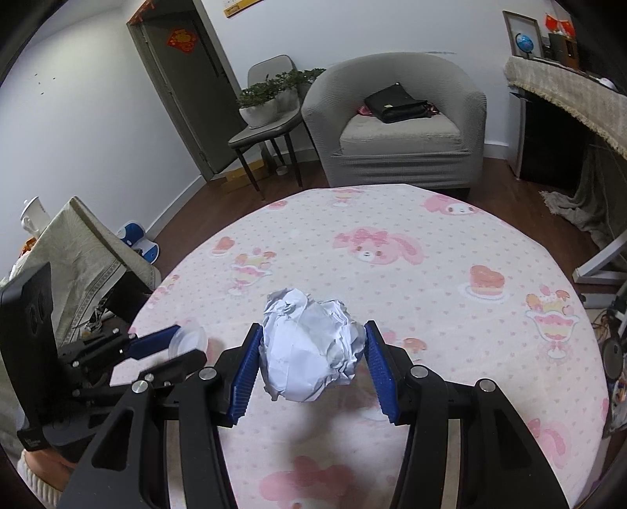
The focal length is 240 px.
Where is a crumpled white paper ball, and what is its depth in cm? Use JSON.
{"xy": [309, 344], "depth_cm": 9.3}
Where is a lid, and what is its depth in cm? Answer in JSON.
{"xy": [191, 338], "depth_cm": 17.4}
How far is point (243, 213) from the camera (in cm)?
143.5
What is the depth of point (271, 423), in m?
0.134
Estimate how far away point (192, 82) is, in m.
1.644
